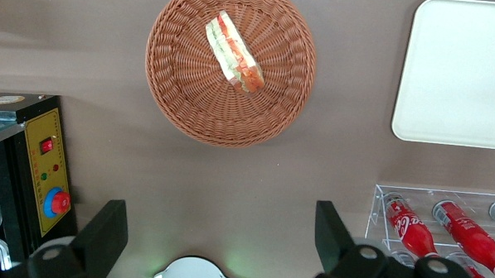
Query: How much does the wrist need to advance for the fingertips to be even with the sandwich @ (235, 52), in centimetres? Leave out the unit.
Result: 35.5
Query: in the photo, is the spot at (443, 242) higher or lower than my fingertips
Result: lower
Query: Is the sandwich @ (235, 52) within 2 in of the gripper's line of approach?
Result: no
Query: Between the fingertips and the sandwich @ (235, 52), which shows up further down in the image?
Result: the fingertips
